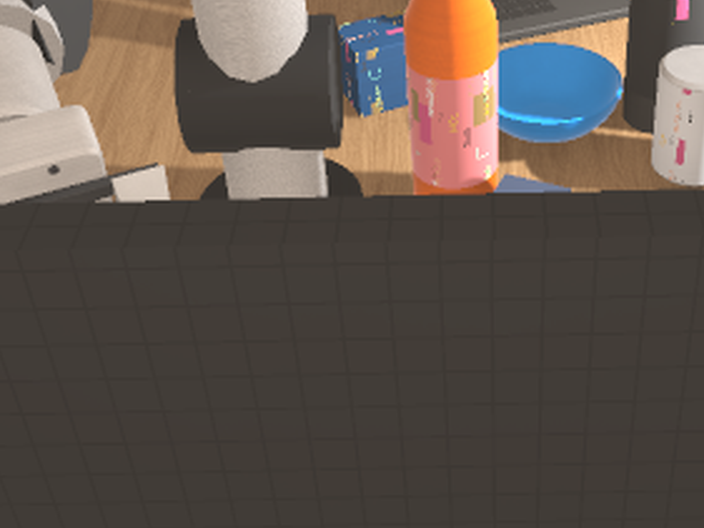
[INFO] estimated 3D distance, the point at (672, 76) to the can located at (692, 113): 4 cm
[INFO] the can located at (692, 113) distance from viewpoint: 101 cm
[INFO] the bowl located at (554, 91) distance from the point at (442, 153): 24 cm
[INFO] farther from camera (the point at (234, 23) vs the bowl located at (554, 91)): the bowl located at (554, 91)
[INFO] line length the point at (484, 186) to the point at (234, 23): 28 cm
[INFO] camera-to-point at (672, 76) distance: 101 cm
